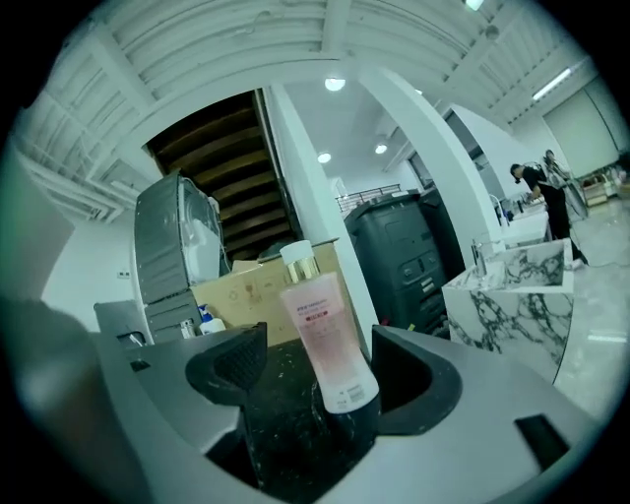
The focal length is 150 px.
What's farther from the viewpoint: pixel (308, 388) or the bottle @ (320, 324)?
Pixel (308, 388)
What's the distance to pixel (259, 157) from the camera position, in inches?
About 58.6 in
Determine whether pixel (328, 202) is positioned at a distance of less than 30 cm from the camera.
No
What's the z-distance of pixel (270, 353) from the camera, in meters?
About 0.386 m
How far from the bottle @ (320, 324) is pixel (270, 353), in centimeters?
About 36.0 cm
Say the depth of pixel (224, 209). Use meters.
About 1.829 m
